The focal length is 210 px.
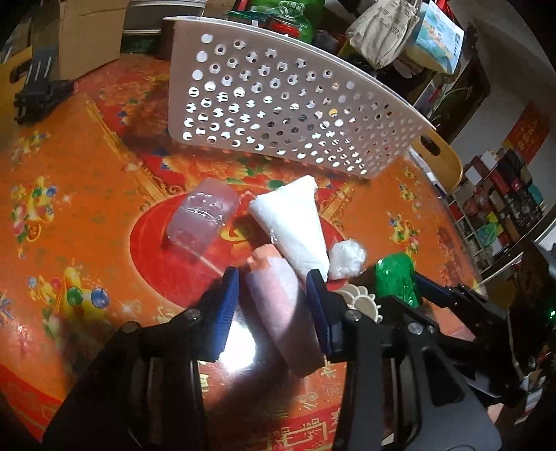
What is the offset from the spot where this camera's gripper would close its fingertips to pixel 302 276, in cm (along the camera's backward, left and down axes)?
(-0.5, -2.0, 0.2)

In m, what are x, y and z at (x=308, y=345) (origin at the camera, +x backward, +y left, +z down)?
(-0.097, -0.019, 0.065)

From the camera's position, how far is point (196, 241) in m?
0.117

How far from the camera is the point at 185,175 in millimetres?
174

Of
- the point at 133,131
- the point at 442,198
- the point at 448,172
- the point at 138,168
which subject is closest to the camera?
the point at 138,168

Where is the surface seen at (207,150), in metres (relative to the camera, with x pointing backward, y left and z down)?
(-0.202, 0.065, -0.070)

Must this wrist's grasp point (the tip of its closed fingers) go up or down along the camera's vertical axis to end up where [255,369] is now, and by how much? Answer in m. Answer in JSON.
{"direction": "down", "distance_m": 0.056}

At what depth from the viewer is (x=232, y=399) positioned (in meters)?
0.089

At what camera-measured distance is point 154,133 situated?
0.190 m

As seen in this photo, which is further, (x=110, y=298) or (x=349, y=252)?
(x=349, y=252)

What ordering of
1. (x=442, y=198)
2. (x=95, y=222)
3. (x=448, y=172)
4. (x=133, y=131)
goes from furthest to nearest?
(x=448, y=172)
(x=442, y=198)
(x=133, y=131)
(x=95, y=222)

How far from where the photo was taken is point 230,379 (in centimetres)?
9.7

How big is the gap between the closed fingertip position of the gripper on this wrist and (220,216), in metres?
0.049

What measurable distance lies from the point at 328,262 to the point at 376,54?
0.950m

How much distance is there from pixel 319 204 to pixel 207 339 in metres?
0.173

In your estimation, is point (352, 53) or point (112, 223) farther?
point (352, 53)

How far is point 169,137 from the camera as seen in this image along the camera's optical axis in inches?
7.65

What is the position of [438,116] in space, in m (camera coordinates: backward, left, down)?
(-1.576, -1.792, -1.118)

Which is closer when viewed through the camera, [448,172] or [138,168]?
[138,168]

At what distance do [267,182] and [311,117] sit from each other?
0.075 m

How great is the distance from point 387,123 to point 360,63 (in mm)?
971

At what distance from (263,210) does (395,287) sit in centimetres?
12.6

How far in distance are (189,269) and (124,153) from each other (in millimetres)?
131

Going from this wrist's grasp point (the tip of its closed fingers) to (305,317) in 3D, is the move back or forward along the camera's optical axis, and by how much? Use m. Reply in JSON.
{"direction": "back", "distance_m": 0.025}

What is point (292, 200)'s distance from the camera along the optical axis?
158 mm

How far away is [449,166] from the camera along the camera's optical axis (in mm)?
567

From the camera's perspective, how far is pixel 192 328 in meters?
0.069
